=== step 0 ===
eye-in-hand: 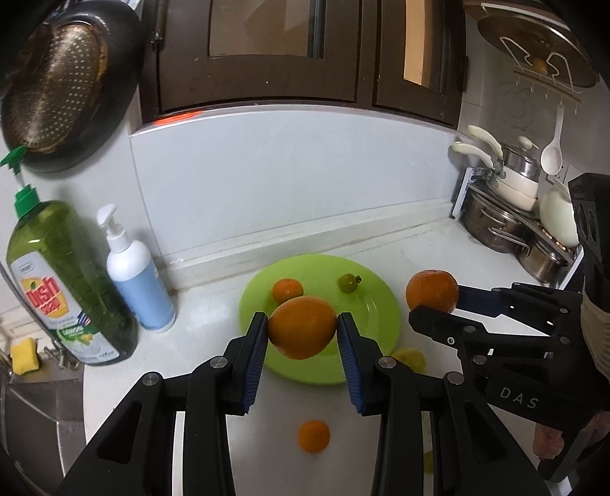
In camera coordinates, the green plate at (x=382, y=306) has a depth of 322 mm.
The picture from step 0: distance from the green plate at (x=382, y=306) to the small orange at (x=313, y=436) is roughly 206 mm
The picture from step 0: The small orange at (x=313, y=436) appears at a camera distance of 175 mm.
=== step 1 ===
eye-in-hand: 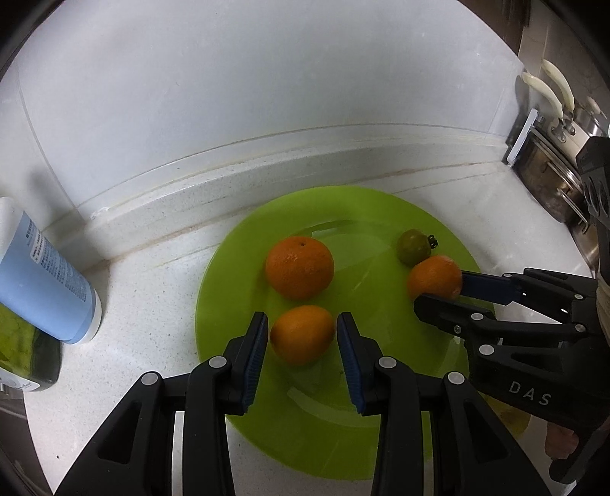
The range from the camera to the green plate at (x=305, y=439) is 100 mm.
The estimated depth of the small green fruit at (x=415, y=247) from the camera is 164 mm.
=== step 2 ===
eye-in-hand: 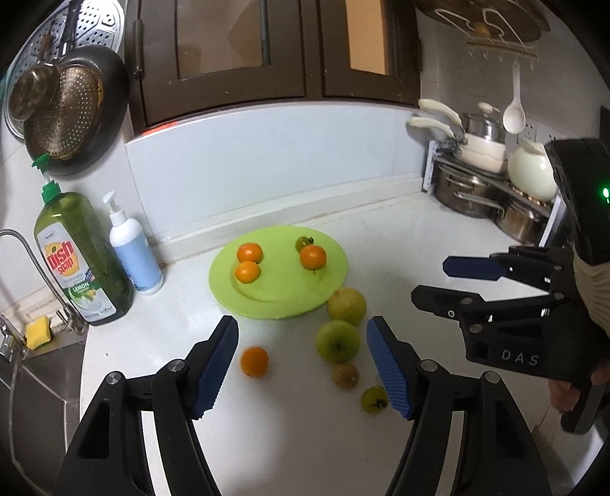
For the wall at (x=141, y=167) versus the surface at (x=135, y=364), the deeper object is the wall at (x=141, y=167).
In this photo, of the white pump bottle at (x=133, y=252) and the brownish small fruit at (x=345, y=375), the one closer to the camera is the brownish small fruit.
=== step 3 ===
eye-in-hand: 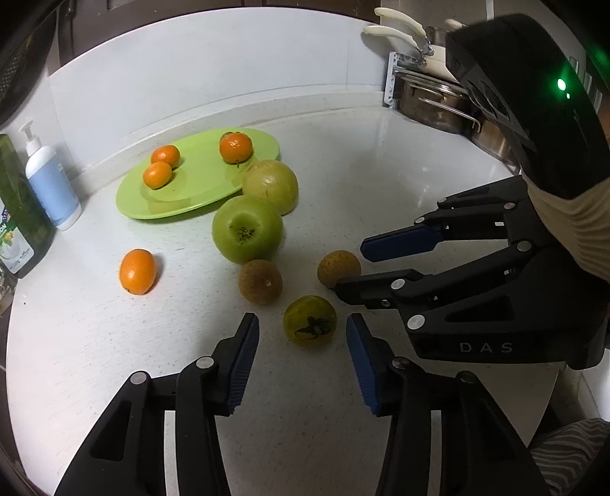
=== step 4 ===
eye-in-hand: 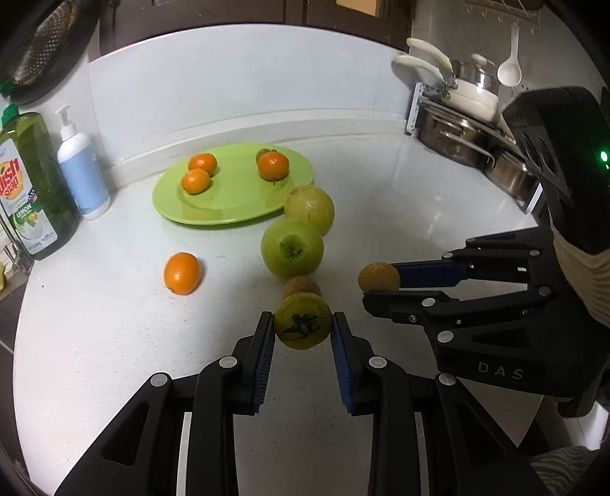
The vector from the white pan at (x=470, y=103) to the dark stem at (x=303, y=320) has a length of 619 mm.
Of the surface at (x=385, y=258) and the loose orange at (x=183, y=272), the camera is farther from the surface at (x=385, y=258).
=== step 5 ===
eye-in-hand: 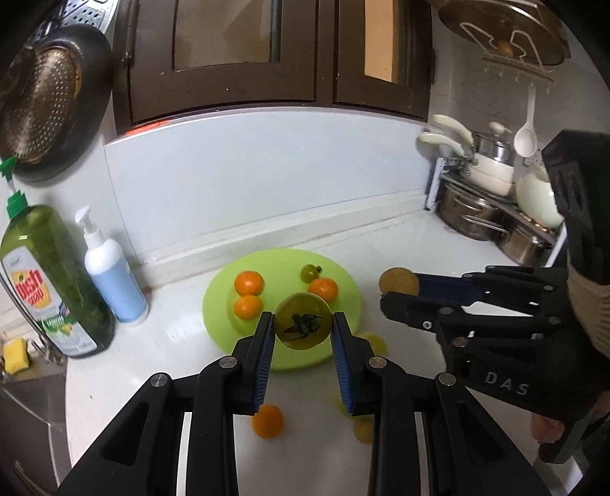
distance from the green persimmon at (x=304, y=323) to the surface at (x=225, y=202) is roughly 305 mm
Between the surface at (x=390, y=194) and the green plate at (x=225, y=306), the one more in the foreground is the green plate at (x=225, y=306).
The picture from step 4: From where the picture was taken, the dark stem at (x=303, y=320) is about 106 mm away.
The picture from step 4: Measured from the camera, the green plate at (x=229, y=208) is 256 mm away.
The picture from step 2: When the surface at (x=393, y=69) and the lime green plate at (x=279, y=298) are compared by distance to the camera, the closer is the lime green plate at (x=279, y=298).
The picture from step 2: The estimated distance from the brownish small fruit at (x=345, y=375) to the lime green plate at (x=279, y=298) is 153 mm.
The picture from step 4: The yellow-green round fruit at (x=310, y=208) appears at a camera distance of 208 mm.
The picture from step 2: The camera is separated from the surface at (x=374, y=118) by 455 mm.
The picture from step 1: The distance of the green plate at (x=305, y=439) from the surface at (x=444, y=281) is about 129 mm.
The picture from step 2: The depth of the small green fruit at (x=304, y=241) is 401 mm.
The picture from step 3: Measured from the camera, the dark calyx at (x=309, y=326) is 119 mm away.
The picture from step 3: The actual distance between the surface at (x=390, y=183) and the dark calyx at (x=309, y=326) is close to 206 mm.
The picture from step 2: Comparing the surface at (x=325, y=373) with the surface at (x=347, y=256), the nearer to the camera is the surface at (x=325, y=373).
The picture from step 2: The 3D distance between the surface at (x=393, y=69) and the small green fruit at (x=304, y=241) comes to 577 mm.
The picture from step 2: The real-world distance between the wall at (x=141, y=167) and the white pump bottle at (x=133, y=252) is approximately 149 mm.
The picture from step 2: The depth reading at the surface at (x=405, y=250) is 412 mm.
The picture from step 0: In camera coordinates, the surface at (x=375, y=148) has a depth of 368 mm.
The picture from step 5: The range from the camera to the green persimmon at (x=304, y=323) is 106 mm.
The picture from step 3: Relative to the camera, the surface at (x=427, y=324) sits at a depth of 72 mm.
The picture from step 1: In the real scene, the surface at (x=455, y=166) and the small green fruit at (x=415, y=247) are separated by 249 mm, point to point.
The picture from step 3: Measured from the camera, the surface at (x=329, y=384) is 120 mm away.
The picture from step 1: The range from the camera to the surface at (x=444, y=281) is 133 mm.
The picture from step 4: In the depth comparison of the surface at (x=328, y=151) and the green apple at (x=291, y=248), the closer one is the green apple at (x=291, y=248).
